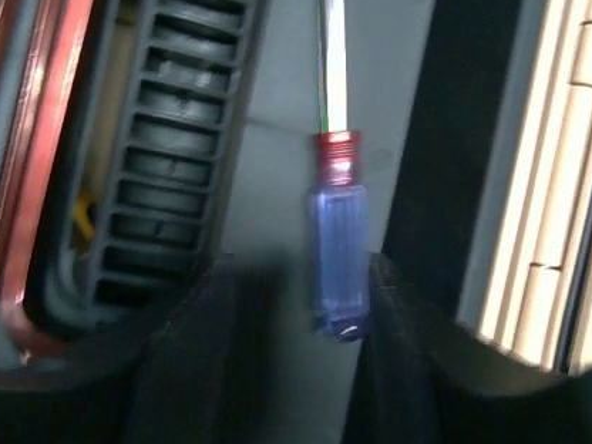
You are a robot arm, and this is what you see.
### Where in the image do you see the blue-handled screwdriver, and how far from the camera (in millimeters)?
(337, 246), 196 millimeters

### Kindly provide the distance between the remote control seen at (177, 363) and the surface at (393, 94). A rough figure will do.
I don't see any remote control in this image.

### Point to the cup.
I can't find the cup in this picture.

